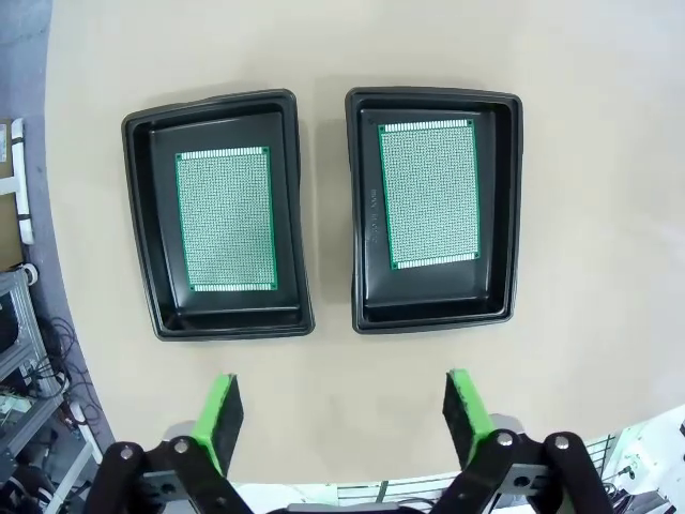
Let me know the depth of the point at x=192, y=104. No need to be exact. 0.25 metres or so.
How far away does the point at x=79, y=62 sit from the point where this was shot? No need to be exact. Somewhere near 0.26 metres.
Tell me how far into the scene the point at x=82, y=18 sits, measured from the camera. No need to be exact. Around 0.25 metres.
